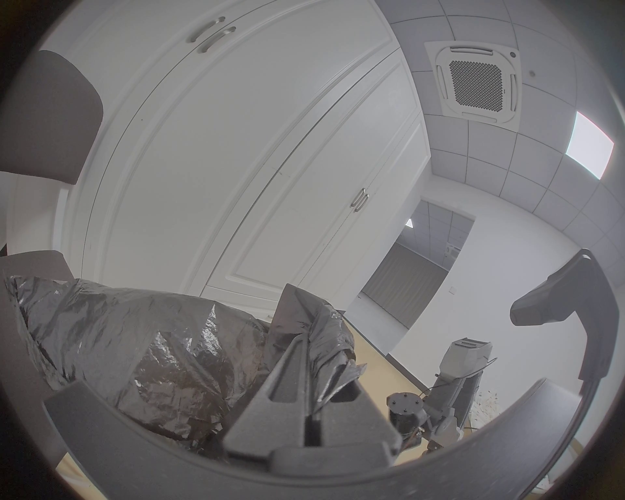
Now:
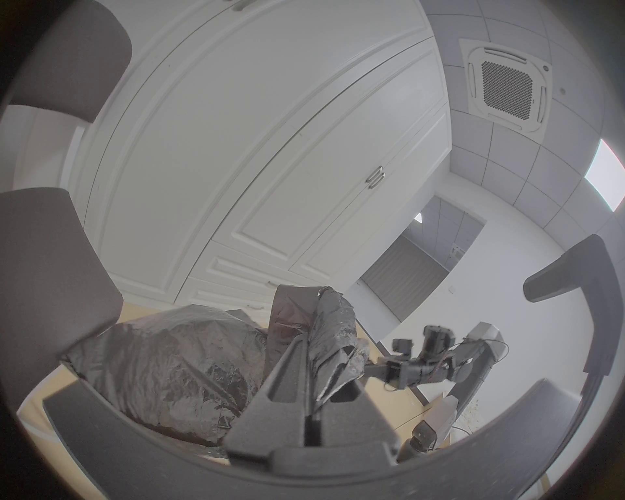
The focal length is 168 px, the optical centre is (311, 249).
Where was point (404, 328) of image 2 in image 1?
[411, 336]
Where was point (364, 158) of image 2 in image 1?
[346, 184]
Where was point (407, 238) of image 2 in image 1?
[401, 244]
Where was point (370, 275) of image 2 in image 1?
[370, 287]
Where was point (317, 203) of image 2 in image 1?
[306, 235]
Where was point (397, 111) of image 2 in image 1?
[373, 132]
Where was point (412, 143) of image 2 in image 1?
[392, 159]
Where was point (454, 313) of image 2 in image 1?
[458, 313]
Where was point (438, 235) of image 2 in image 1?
[431, 237]
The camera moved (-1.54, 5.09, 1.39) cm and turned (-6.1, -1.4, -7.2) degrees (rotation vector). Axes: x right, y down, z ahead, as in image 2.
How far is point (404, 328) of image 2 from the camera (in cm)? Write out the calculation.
In image 1: (411, 336)
Lens distortion: too large to triangulate
Depth by eye ≈ 194.5 cm
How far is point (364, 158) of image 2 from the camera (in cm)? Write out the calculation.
In image 1: (346, 184)
Lens distortion: too large to triangulate
Depth by eye ≈ 61.3 cm
